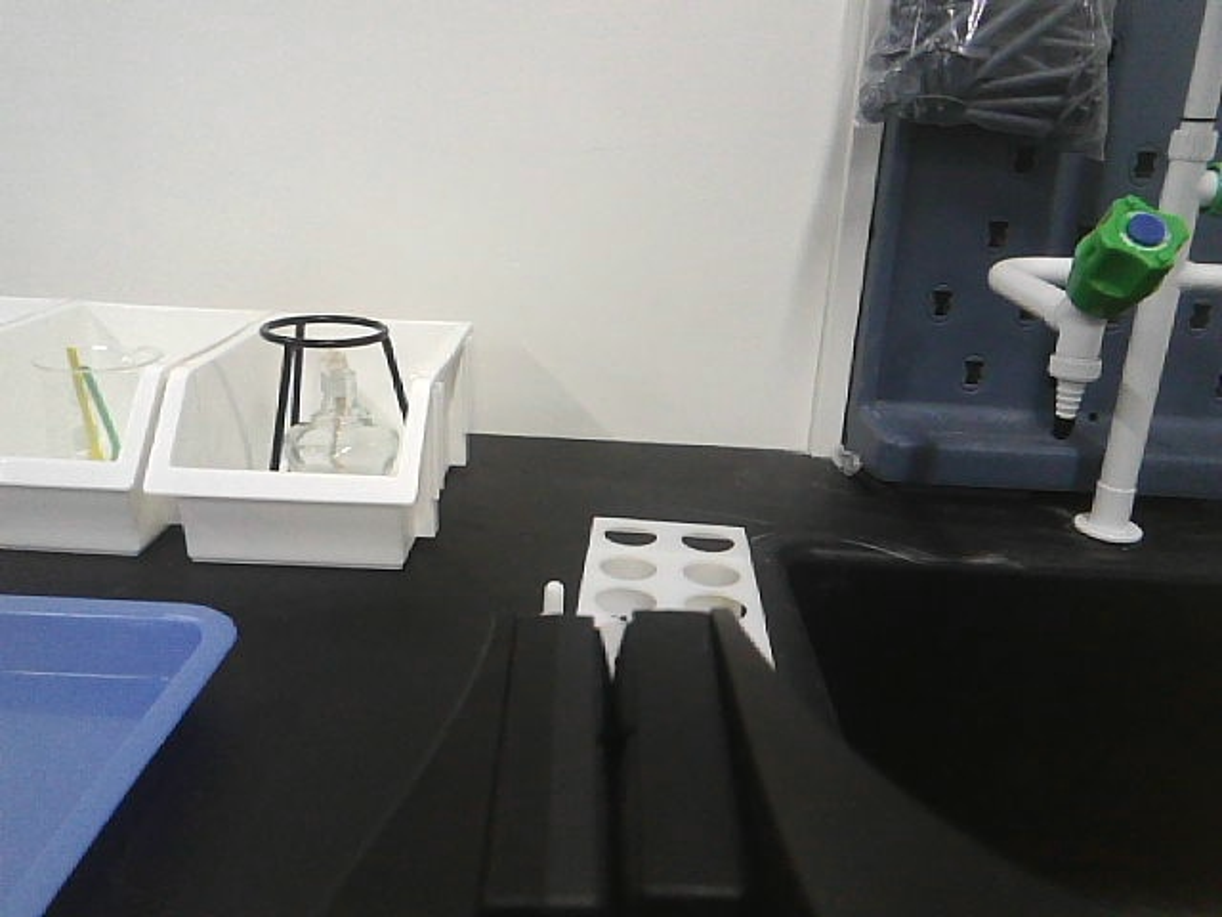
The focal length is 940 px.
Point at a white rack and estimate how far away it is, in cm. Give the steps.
Position in the image: (667, 562)
Edge pixels: (581, 588), (759, 592)
Size in the image = sqrt((759 - 581)**2 + (592 - 588)**2) = 178 px
Actual size ~ 6.9 cm
Depth = focal length * actual size / size in the image = 940 * 6.9 / 178 = 36.4 cm
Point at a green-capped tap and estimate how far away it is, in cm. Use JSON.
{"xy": [1129, 249], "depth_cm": 43.1}
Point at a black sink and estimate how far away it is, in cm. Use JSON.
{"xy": [993, 725], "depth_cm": 65.8}
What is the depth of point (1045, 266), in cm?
61.8
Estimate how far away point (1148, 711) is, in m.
0.651
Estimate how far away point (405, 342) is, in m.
0.740
